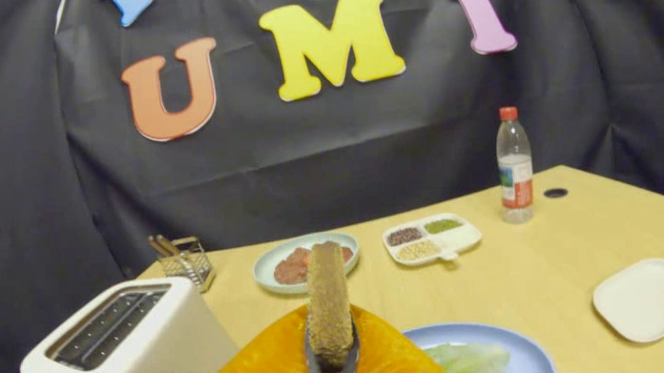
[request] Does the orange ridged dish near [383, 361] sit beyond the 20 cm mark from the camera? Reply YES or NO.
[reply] NO
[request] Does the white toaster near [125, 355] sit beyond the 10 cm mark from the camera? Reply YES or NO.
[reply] YES
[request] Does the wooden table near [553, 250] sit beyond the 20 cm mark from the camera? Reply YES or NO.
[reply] YES
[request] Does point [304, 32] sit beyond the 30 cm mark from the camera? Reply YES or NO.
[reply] YES
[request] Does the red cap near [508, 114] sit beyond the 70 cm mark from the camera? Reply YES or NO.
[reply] NO
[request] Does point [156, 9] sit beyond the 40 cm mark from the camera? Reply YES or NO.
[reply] YES
